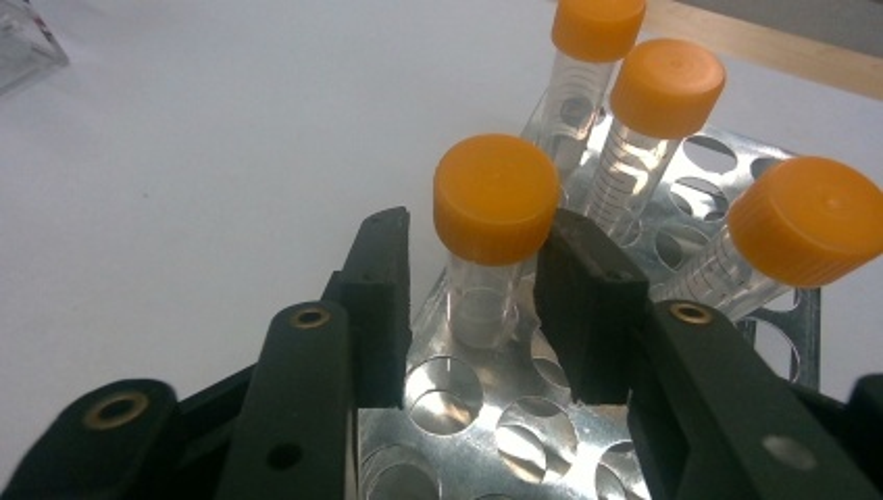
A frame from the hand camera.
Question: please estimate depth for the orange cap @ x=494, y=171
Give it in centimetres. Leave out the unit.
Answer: 7

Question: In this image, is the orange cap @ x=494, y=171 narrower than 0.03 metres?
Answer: yes

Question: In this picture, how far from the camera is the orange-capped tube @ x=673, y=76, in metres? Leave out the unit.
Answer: 0.09

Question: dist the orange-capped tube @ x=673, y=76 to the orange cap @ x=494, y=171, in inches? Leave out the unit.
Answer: 2

